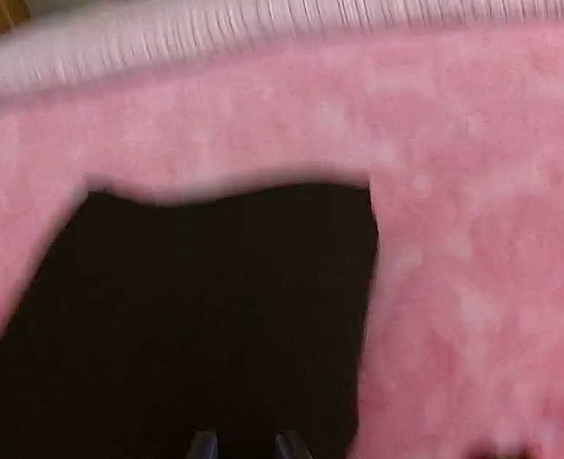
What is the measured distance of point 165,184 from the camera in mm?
539

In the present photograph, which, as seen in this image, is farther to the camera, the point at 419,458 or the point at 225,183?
the point at 225,183

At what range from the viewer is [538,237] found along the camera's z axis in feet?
1.079

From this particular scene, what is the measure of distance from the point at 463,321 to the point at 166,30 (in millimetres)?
783

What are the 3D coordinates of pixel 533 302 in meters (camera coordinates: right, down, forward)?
(0.142, 0.037, 0.278)

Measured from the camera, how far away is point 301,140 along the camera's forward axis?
0.553 meters

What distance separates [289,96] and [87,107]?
16.45 inches

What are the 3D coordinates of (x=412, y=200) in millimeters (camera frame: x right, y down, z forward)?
(99, -24, 404)

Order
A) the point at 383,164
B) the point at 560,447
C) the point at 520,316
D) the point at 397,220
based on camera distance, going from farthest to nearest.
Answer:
the point at 383,164, the point at 397,220, the point at 520,316, the point at 560,447

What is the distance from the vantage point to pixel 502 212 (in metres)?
0.363

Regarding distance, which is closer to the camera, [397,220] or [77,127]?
[397,220]

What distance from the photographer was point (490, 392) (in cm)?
23.4

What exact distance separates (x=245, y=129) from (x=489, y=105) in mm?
272

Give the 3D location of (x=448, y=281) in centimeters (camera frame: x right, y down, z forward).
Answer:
(10.0, 2.9, 31.1)

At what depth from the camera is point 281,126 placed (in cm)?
59.6

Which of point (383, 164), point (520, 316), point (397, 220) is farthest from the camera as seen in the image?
point (383, 164)

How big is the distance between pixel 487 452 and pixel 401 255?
0.157m

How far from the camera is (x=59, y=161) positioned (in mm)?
704

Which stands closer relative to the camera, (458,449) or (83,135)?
(458,449)

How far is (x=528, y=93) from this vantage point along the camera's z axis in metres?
0.542

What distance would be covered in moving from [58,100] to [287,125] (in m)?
0.631

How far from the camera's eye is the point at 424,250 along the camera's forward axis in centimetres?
34.4

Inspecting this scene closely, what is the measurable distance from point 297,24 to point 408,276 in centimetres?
62.7
